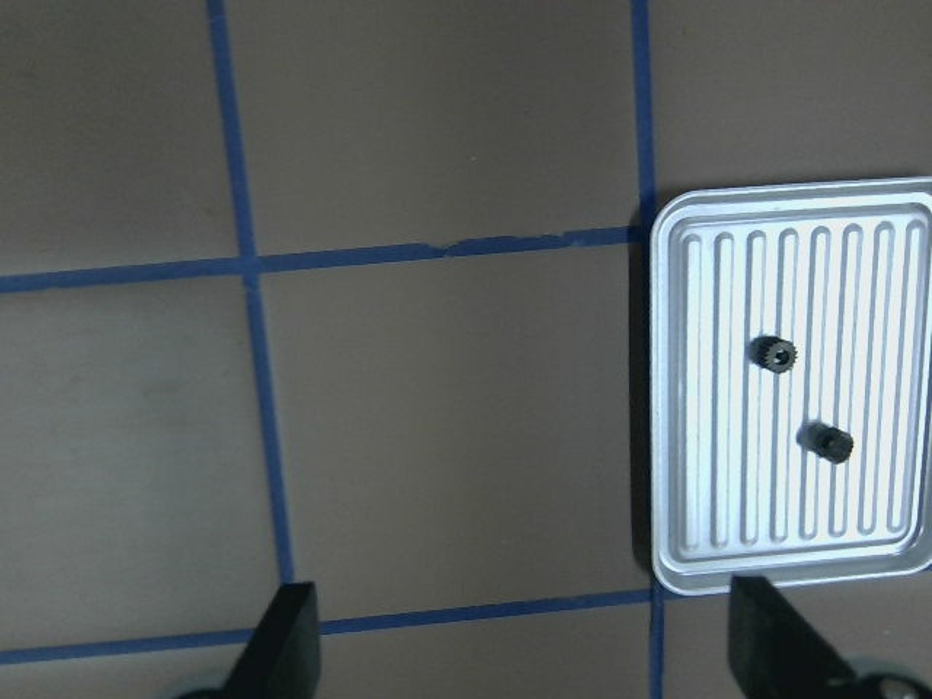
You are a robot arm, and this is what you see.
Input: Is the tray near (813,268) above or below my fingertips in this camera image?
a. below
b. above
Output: b. above
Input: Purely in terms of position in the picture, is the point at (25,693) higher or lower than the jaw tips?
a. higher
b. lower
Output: b. lower
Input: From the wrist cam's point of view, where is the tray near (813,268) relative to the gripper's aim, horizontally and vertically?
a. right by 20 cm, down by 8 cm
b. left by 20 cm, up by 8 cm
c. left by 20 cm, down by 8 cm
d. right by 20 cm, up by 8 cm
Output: d. right by 20 cm, up by 8 cm
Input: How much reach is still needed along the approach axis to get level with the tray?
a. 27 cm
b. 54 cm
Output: a. 27 cm
